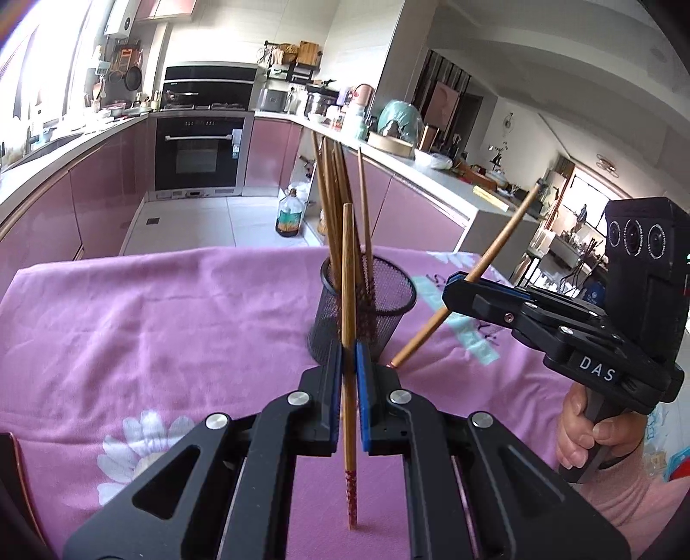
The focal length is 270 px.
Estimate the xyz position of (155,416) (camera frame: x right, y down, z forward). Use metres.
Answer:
(-0.156, 0.115, 0.151)

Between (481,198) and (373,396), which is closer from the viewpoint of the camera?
(373,396)

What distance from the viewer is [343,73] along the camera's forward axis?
5.659ft

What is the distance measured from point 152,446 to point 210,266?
0.228 meters

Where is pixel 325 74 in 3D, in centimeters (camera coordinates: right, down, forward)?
(-19.3, -192.2, 198.2)

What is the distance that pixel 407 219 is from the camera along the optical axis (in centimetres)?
94.2

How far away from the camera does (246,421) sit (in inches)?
2.73

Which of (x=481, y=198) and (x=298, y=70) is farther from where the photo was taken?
(x=298, y=70)

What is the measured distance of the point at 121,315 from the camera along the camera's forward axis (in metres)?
0.208

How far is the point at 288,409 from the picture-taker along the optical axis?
0.071 meters

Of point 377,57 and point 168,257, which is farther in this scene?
point 377,57

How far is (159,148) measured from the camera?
153.9 cm

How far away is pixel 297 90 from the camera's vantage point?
2.089 meters

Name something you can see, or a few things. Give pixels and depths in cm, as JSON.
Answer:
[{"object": "pink tabletop", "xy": [151, 327], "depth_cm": 21.7}, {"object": "chopstick", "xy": [347, 301], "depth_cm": 13.1}]

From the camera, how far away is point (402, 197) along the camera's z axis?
94.6cm

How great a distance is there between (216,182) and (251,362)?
7.341 feet

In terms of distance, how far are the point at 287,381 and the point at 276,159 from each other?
89.58 inches

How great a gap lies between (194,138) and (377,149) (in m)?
1.588
